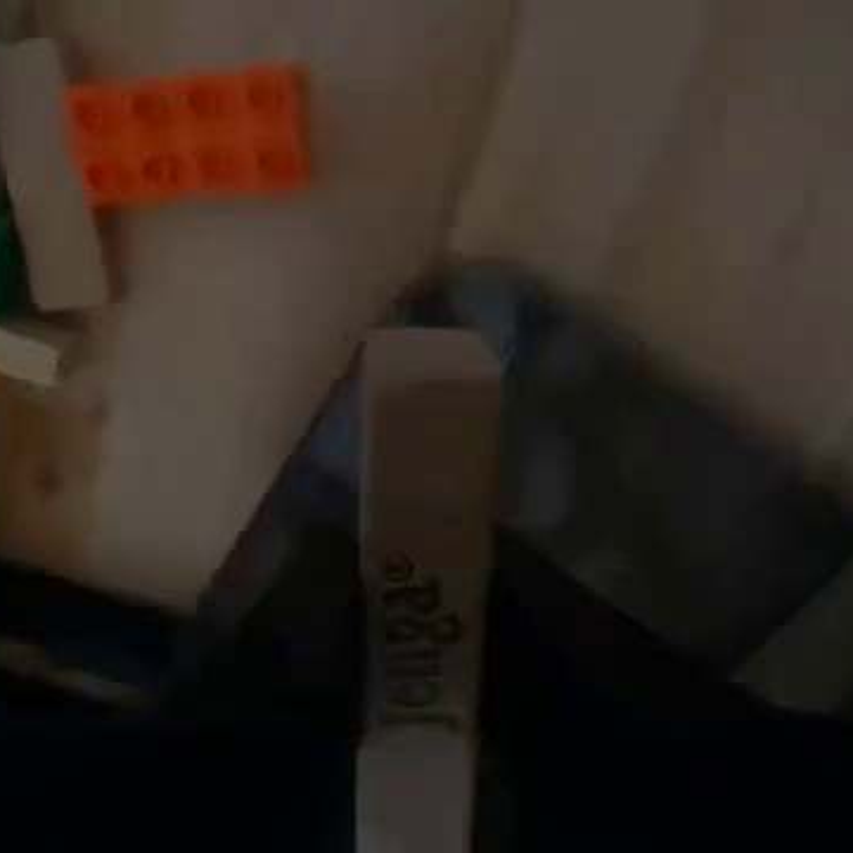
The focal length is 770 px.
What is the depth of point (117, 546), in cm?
29.0
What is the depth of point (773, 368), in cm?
24.0
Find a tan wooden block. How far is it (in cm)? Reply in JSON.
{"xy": [420, 619], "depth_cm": 9.0}
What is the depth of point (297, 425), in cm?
26.3
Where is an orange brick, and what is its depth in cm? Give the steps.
Position in the image: (186, 133)
Opposite edges: (72, 148), (308, 125)
Size in pixels = sqrt((308 - 72)^2 + (148 - 125)^2) = 237 px
Actual size ≈ 6.8 cm
Distance from the camera = focal length * actual size / size in pixels = 770 * 6.8 / 237 = 22.1 cm
